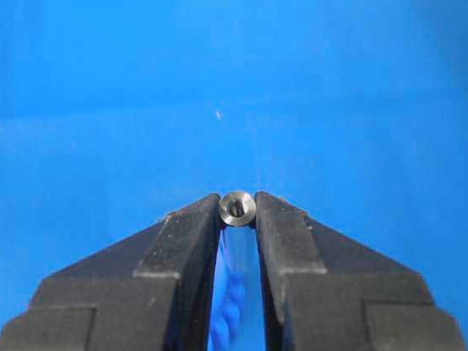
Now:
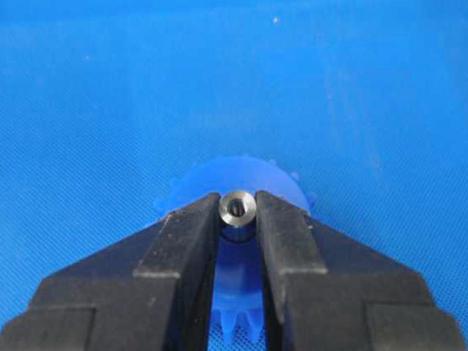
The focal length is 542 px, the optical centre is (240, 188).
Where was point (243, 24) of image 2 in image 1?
[191, 117]
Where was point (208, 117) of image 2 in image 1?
[162, 190]
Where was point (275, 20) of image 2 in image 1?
[217, 114]
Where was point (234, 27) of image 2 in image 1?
[184, 119]
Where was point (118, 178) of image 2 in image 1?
[90, 239]
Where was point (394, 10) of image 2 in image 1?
[309, 106]
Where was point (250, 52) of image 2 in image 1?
[196, 140]
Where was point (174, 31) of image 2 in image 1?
[137, 123]
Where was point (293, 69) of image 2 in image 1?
[229, 153]
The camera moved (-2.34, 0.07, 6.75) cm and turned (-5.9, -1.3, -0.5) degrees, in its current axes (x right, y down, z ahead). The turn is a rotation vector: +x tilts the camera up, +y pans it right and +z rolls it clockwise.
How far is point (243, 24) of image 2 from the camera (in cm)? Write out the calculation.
In image 1: (191, 117)
Lens distortion: small
With the camera's turn undone = (191, 117) rotated by (5.9, 1.3, 0.5) degrees = (203, 59)
Disparity in x = 203 − 243 = -40 px
Pixels from centre = 203 − 240 = -37 px
Depth = (focal length × move right − pixels from centre × move ahead) ÷ disparity = (542 × (-2.34) − (-37) × 6.75) ÷ (-40) = (-1268.28 − (-249.75)) ÷ (-40) = -1018.53 ÷ (-40) = 25.5 cm
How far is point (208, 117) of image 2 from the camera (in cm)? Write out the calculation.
In image 1: (162, 190)
Lens distortion: small
With the camera's turn undone = (162, 190) rotated by (5.9, 1.3, 0.5) degrees = (174, 133)
Disparity in x = 174 − 208 = -34 px
Pixels from centre = 174 − 240 = -66 px
Depth = (focal length × move right − pixels from centre × move ahead) ÷ disparity = (542 × (-2.34) − (-66) × 6.75) ÷ (-34) = (-1268.28 − (-445.5)) ÷ (-34) = -822.78 ÷ (-34) = 24.2 cm
